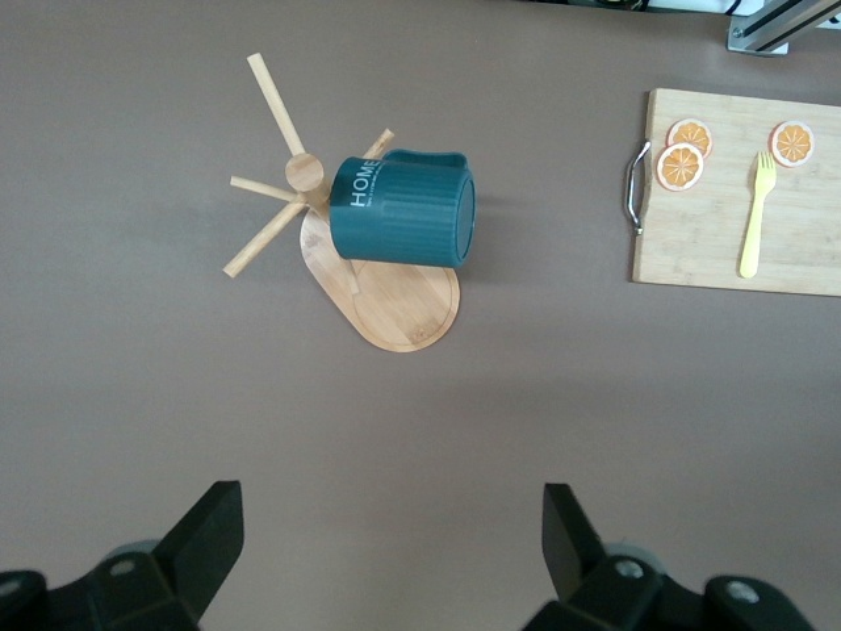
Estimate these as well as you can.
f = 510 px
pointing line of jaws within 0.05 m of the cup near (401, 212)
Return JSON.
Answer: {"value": false}
